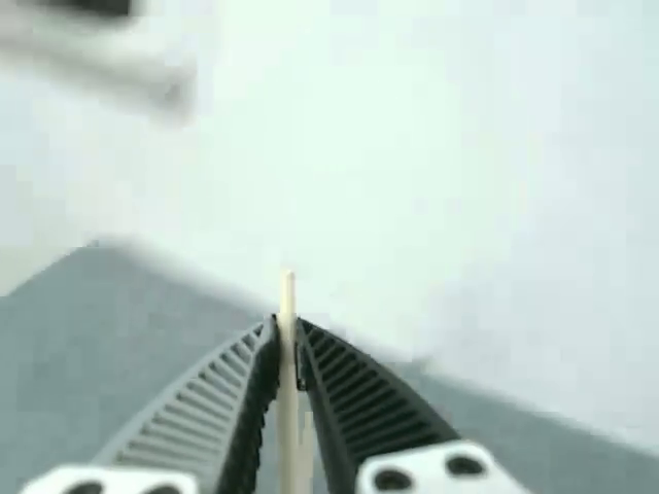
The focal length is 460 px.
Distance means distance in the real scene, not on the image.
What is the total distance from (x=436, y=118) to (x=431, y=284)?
198mm

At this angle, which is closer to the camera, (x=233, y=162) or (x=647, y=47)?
(x=647, y=47)

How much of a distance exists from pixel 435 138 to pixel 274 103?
0.176 metres

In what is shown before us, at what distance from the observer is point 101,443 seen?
0.428m

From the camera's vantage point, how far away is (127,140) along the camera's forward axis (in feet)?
1.943

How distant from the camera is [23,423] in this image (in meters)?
0.429

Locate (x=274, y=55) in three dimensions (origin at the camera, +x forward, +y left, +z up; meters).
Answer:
(0.477, 0.055, 0.198)

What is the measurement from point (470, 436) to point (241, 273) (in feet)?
1.155

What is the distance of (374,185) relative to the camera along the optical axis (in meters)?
0.517

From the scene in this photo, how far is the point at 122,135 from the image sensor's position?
23.21 inches

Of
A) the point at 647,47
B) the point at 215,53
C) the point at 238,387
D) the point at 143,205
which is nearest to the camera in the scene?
the point at 238,387

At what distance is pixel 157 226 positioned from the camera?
2.142 ft

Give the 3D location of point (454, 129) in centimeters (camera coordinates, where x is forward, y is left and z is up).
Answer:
(45.8, -12.4, 11.7)

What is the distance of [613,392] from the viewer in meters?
0.548

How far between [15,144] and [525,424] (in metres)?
0.764

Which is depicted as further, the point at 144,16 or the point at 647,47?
the point at 144,16

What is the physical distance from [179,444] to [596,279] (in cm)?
50.8

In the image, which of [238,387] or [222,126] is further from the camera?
[222,126]

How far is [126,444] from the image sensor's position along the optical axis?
0.080 metres

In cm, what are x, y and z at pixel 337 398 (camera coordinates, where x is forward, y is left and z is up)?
(9.6, -0.2, -3.1)

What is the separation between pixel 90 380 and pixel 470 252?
1.396 ft

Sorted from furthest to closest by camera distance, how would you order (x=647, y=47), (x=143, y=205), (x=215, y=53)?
(x=143, y=205) → (x=215, y=53) → (x=647, y=47)

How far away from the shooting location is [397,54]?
438mm
